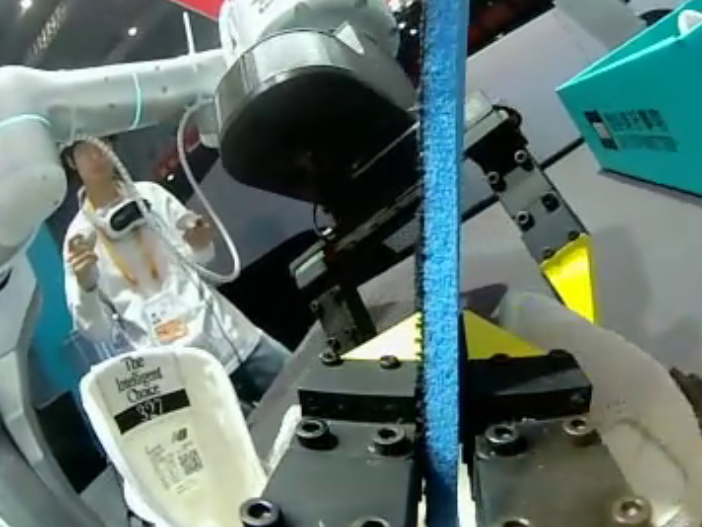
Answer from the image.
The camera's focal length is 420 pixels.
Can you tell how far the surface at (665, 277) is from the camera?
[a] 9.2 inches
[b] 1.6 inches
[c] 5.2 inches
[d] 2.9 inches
a
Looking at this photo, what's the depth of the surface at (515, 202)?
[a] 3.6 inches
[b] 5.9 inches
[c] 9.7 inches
b
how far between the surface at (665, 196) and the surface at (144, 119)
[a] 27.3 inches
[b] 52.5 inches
a
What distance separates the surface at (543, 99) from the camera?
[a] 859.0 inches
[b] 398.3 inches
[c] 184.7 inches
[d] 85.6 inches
d
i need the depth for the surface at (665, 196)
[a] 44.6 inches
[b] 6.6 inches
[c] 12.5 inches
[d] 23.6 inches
c
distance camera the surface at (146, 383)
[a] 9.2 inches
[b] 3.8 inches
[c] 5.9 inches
c
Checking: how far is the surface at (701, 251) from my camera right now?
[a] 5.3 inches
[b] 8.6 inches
b
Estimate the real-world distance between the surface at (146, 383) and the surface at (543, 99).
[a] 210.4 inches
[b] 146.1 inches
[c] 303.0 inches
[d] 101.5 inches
d
